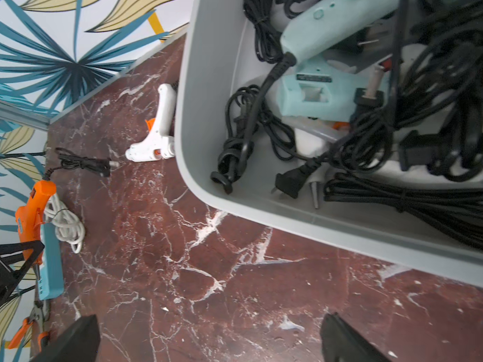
am I lined up on the storage box at (205,78) to within 40 millimeters
Yes or no?

no

Tell me how far into the scene the storage box at (205,78) sits, measured from the camera. Use millimeters. A rough figure will do.

264

